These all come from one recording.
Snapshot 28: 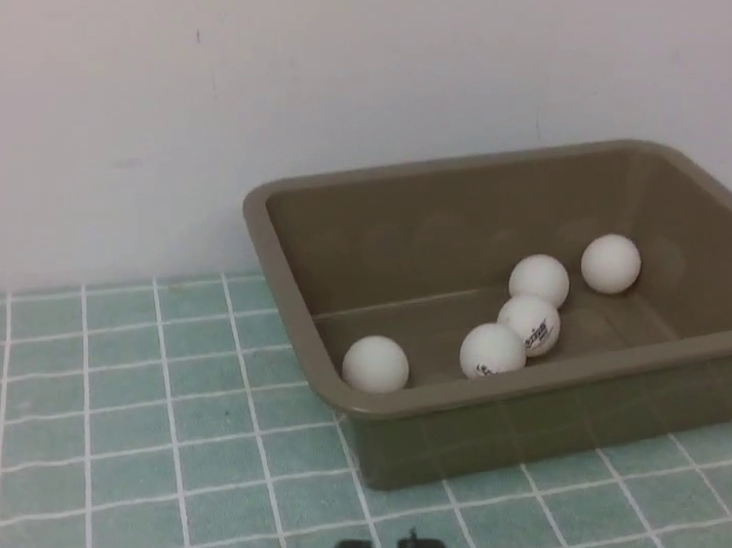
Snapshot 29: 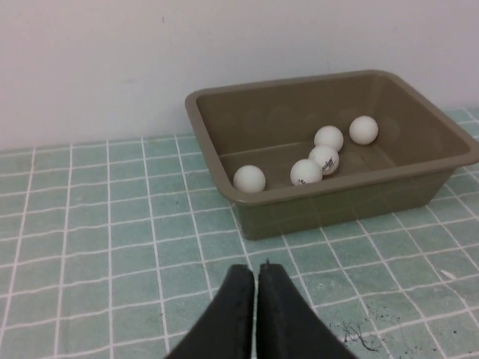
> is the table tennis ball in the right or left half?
Right.
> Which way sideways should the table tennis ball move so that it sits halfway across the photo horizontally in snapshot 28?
Left.
